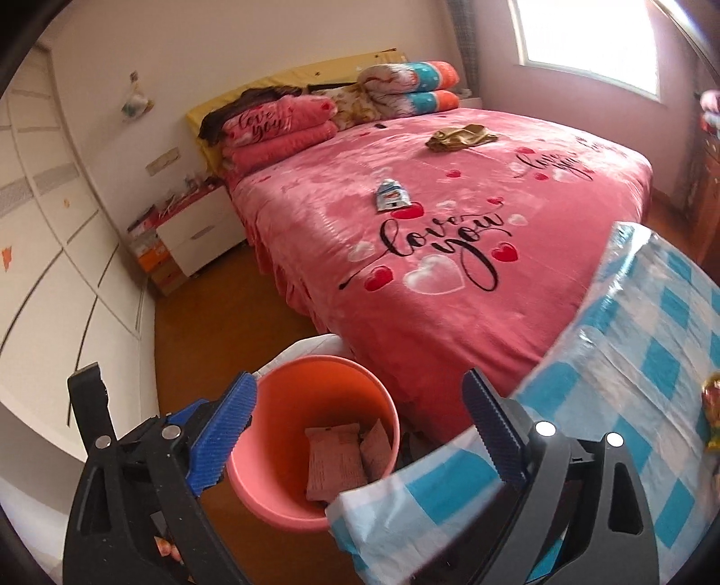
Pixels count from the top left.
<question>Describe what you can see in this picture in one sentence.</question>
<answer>A bedroom with a large bed under a printed pink cover, folded bedding stacked near the headboard, a tub on the floor, and a checked cloth in front of two gripper devices.</answer>
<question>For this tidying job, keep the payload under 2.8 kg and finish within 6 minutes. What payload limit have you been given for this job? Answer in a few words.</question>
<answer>Under 2.8 kg</answer>
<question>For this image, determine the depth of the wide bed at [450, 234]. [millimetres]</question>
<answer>approximately 530 mm</answer>
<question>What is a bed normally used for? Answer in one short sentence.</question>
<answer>It is used for sleeping or resting on.</answer>
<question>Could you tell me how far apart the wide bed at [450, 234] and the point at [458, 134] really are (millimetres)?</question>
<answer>approximately 696 mm</answer>
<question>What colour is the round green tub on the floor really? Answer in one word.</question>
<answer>Pink</answer>
